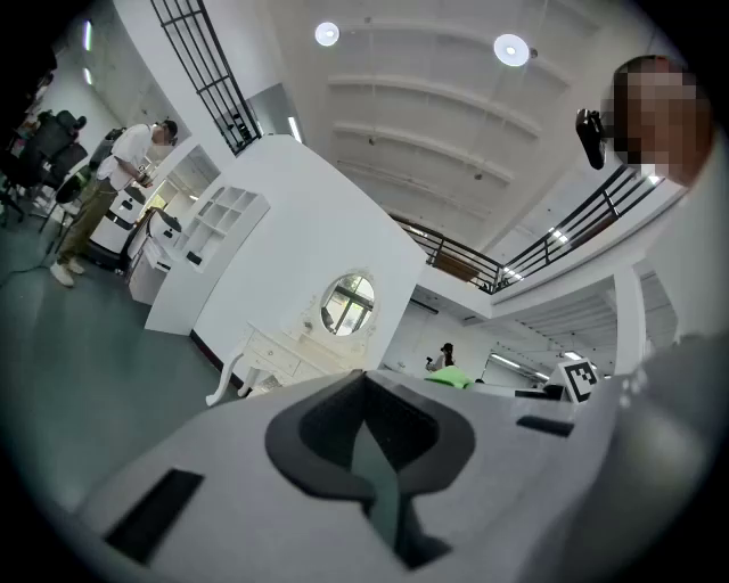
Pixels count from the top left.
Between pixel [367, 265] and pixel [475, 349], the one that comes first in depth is pixel [367, 265].
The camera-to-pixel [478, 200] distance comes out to 445 cm.
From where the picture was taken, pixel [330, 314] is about 153 cm away.
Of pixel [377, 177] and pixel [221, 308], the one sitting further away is pixel [377, 177].
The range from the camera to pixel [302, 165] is 224 cm.
